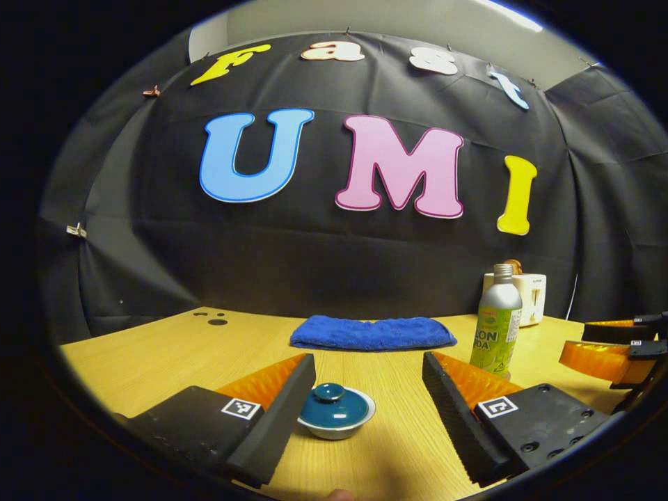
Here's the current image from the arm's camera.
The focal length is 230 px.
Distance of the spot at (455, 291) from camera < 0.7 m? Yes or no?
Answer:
Yes
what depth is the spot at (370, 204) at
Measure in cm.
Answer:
Around 54.7 cm
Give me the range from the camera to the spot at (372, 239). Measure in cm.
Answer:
Around 56.3 cm
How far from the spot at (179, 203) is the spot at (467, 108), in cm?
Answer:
Around 100.3 cm
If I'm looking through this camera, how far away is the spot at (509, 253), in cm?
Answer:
Around 55.3 cm
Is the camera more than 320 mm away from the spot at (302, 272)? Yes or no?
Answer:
Yes
